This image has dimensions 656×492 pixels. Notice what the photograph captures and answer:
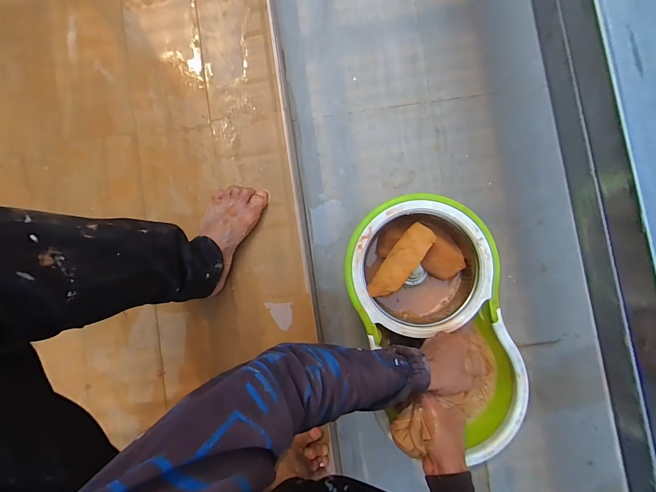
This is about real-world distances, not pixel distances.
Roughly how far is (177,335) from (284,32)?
748 mm

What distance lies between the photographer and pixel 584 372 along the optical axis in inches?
29.36

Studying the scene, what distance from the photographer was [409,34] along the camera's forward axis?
2.604 ft

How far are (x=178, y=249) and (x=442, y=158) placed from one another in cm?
62.5

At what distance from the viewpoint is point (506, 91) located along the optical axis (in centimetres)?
76.0

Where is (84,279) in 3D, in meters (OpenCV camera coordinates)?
(-0.242, 0.033, 0.320)

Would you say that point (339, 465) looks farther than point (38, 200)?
Yes

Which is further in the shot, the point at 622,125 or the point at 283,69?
the point at 283,69

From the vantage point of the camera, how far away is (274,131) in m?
0.635

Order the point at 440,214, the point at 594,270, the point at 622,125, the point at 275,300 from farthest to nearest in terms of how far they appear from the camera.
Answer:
the point at 275,300, the point at 440,214, the point at 594,270, the point at 622,125

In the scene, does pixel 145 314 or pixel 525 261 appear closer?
pixel 145 314

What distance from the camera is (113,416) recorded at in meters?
0.612

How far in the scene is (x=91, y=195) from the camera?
0.628 meters

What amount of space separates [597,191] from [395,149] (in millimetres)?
449

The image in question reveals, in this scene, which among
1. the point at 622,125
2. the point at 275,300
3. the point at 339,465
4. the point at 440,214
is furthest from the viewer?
the point at 339,465

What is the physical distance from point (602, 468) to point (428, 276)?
2.192ft

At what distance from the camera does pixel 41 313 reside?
0.920 feet

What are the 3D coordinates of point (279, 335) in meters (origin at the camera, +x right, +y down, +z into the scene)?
(-0.091, 0.167, 0.604)

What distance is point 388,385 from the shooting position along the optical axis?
37.8cm

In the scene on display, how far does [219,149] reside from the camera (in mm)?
636

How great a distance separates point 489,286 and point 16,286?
58.1 cm

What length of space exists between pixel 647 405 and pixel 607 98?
0.351 meters

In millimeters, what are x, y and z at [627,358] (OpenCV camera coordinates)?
(354, 133, 382)
